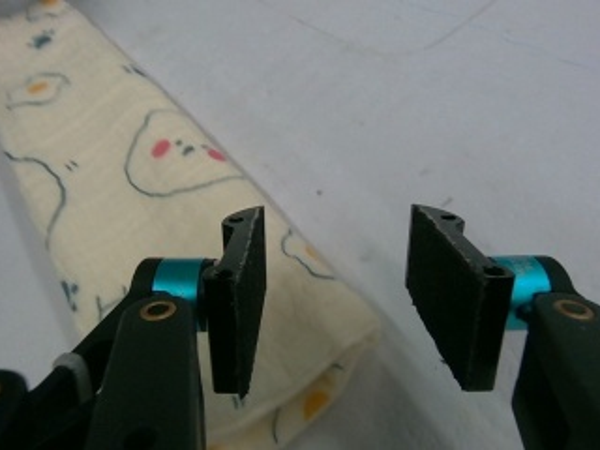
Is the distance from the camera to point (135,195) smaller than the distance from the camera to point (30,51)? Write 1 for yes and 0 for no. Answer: 1
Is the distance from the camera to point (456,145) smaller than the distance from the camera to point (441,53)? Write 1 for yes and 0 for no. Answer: 1
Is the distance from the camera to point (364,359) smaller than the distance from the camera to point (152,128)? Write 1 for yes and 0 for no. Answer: 1
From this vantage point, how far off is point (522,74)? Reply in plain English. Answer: The range from the camera to point (522,74) is 15.5 cm.
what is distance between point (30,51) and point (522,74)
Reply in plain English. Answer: A straight line from point (30,51) to point (522,74) would be 26.1 cm long.
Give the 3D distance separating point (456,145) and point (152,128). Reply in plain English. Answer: The distance separating point (456,145) and point (152,128) is roughly 12.3 cm.
